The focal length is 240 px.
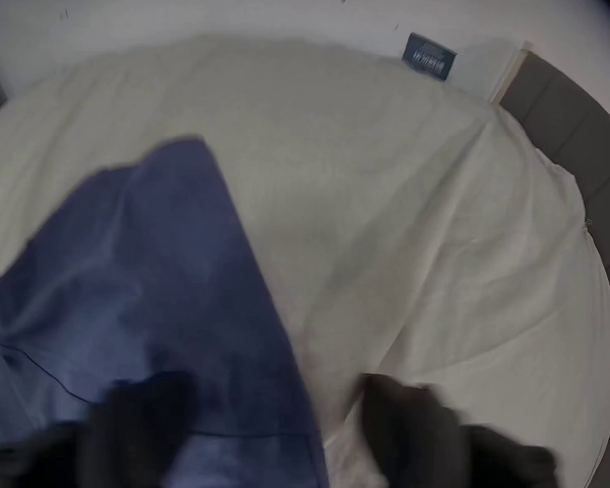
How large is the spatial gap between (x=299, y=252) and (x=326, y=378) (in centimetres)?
7.3

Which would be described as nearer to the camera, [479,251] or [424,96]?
[479,251]

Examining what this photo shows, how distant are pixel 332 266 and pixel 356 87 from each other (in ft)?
0.983

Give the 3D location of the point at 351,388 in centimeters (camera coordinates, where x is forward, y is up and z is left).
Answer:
(10.8, -7.4, -2.6)

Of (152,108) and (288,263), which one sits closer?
(288,263)

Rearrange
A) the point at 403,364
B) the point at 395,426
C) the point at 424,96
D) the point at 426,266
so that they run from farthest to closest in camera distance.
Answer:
the point at 424,96, the point at 426,266, the point at 403,364, the point at 395,426

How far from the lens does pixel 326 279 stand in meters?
0.135

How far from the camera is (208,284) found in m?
0.119

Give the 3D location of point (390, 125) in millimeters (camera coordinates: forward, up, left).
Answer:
(249, 139, -102)

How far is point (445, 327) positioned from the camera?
0.134m

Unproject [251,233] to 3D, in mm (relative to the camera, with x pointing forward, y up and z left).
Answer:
(142, 7, 32)

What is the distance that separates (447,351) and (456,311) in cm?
2.9

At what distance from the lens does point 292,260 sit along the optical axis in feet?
0.450

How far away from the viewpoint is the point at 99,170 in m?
0.148

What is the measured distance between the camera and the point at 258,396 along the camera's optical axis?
0.311 feet

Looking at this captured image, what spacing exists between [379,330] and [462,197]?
0.167 meters

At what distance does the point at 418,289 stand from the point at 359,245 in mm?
49

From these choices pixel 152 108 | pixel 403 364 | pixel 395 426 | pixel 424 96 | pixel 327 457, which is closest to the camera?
pixel 395 426

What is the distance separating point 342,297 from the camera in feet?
0.430

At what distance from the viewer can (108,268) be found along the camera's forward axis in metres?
0.103

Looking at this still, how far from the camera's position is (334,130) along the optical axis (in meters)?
0.218

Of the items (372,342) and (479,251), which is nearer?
(372,342)

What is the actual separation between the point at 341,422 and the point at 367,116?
0.953 ft
